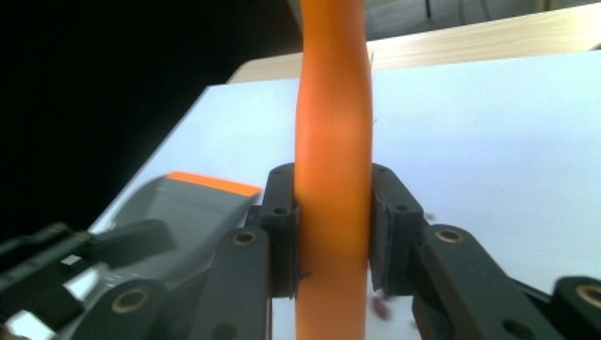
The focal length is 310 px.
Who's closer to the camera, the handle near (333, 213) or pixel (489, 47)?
The handle near (333, 213).
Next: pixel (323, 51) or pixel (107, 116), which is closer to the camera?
Pixel (323, 51).
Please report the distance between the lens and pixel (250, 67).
About 58.5 centimetres.
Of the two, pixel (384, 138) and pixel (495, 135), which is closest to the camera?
Pixel (495, 135).
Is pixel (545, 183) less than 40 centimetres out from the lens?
Yes.
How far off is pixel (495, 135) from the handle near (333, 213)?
About 21.8 centimetres.
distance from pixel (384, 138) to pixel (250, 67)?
About 37.8 centimetres.
